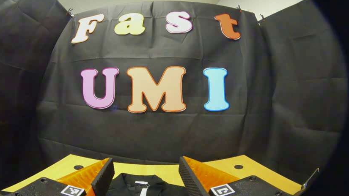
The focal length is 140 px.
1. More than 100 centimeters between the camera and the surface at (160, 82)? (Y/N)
N
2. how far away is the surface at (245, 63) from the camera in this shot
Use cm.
75.7 centimeters
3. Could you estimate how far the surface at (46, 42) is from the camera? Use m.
0.542 meters
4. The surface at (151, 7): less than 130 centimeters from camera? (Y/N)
Y
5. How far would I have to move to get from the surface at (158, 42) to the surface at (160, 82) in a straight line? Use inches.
11.6 inches
